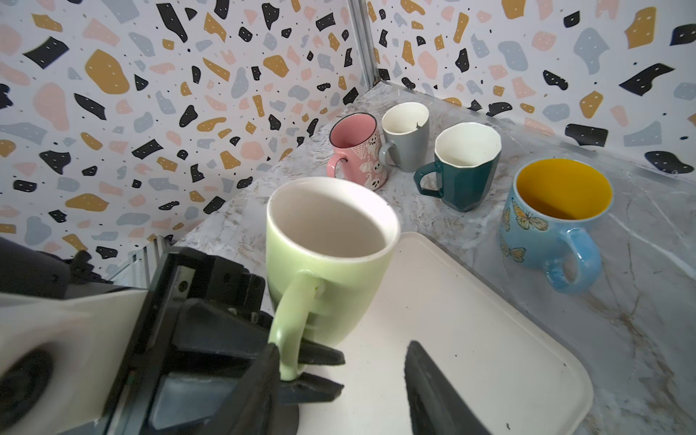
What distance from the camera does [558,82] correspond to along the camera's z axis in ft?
1.311

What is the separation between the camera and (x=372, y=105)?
0.657 metres

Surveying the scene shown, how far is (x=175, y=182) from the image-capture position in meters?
0.598

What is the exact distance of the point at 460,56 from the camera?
0.502 metres

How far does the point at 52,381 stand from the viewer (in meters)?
0.084

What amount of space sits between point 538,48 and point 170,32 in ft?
2.152

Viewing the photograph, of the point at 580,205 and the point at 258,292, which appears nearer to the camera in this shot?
the point at 258,292

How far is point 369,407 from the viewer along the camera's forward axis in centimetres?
30.0

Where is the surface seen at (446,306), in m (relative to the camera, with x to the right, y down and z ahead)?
(0.142, 0.117, 0.335)

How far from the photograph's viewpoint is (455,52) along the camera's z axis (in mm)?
506

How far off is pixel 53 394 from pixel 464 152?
439 mm

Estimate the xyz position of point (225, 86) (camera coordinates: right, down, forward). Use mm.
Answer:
(-268, -277, 561)

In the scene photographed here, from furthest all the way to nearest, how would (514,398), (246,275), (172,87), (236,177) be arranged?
(236,177)
(172,87)
(514,398)
(246,275)

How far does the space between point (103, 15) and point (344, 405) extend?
2.260ft

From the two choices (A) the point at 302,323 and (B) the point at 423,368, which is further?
(A) the point at 302,323

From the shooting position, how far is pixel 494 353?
291 mm

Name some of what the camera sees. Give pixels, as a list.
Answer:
- pale green mug [327, 240]

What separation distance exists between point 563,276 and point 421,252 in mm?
169
